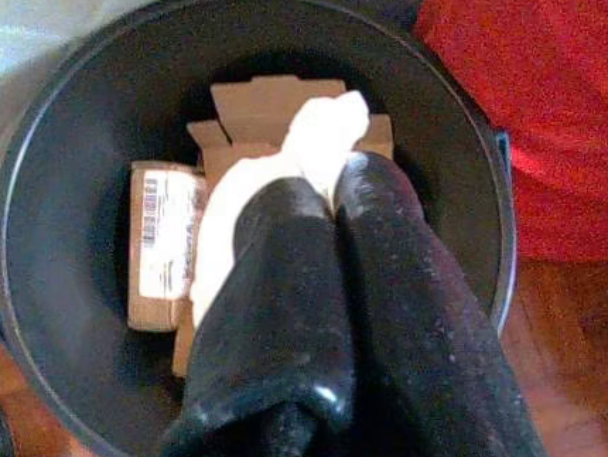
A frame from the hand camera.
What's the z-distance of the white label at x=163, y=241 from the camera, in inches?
roughly 16.4 inches
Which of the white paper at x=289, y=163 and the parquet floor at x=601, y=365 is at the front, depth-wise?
the white paper
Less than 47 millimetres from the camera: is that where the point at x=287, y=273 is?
no
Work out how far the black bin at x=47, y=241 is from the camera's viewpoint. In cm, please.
roughly 35.2 centimetres
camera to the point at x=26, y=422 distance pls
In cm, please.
roughly 57.4 centimetres
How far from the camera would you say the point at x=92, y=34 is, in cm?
roughly 32.7 centimetres
